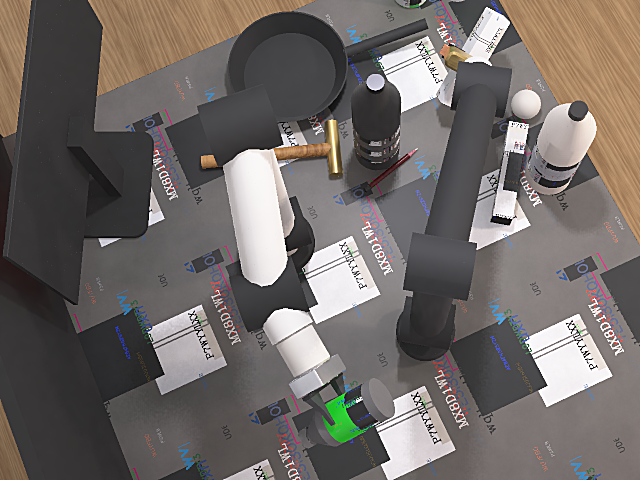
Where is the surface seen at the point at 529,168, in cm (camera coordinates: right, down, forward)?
(39.4, -13.5, 184.2)

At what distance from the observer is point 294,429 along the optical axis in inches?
70.41

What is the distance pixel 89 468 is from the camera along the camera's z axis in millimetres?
1531

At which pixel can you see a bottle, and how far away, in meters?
(560, 147), 1.655 meters

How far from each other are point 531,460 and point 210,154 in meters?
0.84

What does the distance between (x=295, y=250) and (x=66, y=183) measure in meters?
0.44

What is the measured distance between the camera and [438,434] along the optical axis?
177.0cm

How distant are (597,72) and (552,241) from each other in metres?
1.02

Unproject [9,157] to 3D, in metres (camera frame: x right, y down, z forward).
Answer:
(-0.625, -0.166, 1.970)

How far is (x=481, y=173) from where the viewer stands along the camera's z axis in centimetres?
147.4

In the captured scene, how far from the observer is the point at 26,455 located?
4.285ft

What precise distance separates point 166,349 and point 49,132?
484 millimetres

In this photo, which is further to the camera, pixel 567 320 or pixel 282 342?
pixel 567 320

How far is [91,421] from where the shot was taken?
1.67m

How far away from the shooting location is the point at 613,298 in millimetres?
1816

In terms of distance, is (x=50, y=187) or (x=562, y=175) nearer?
(x=50, y=187)

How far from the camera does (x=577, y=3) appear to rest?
2763 millimetres

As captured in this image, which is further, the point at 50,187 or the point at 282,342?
the point at 50,187
